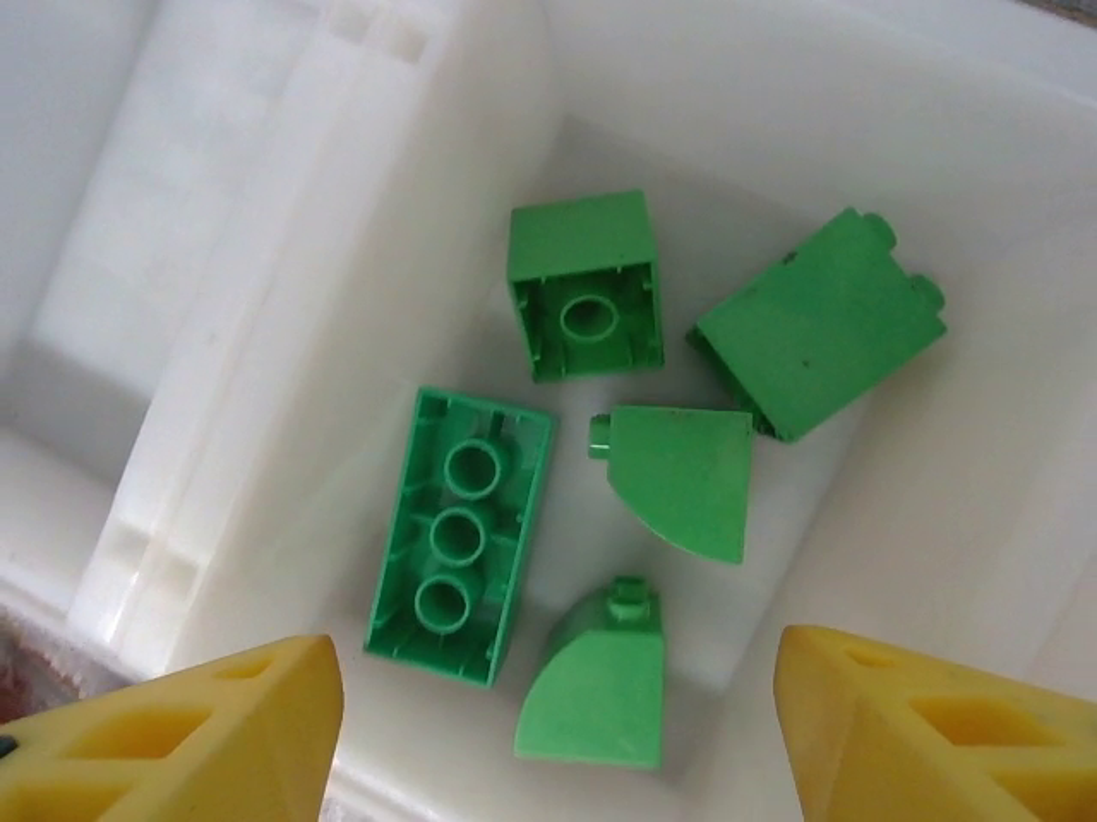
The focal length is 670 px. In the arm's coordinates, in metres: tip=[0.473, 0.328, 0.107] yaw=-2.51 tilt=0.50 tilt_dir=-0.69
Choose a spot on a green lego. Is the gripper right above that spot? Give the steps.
Green lego: at (580, 264)
Where the gripper would land: (597, 562)
Offset right in the picture: about 0.001 m
Offset up in the picture: about 0.069 m
Picture right, in the arm's axes = (cos(yaw), sin(yaw)) = (cos(-2.51), sin(-2.51)) = (-0.807, -0.590)
Picture up, in the arm's axes = (-sin(yaw), cos(yaw)) = (0.590, -0.807)
Move = offset right * picture right + offset up * picture up = 0.001 * (-0.807, -0.590) + 0.069 * (0.590, -0.807) = (0.040, -0.056) m
New position = tip + move = (0.473, 0.328) + (0.040, -0.056) = (0.513, 0.272) m
Distance to move = sqrt(0.040^2 + (-0.056)^2) = 0.069 m
Lined up (within 0.02 m)? 0.069 >= 0.02, so no
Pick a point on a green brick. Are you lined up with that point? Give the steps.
Green brick: at (835, 317)
Where the gripper would land: (597, 562)
Offset right in the picture: about 0.051 m
Offset up in the picture: about 0.054 m
Picture right, in the arm's axes = (cos(yaw), sin(yaw)) = (cos(-2.51), sin(-2.51)) = (-0.807, -0.590)
Picture up, in the arm's axes = (-sin(yaw), cos(yaw)) = (0.590, -0.807)
Move = offset right * picture right + offset up * picture up = 0.051 * (-0.807, -0.590) + 0.054 * (0.590, -0.807) = (-0.009, -0.074) m
New position = tip + move = (0.473, 0.328) + (-0.009, -0.074) = (0.464, 0.254) m
Distance to move = sqrt((-0.009)^2 + (-0.074)^2) = 0.075 m
Lined up (within 0.02 m)? 0.075 >= 0.02, so no
